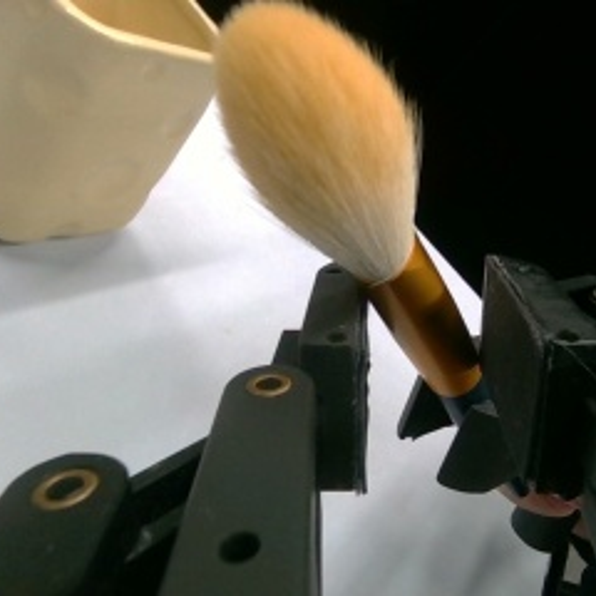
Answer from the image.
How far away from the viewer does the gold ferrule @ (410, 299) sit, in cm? 9.9 cm
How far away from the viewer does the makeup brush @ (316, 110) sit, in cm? 7.9 cm
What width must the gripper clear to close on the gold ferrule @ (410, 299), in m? 0.013 m
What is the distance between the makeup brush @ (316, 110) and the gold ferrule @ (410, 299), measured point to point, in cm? 3.7 cm
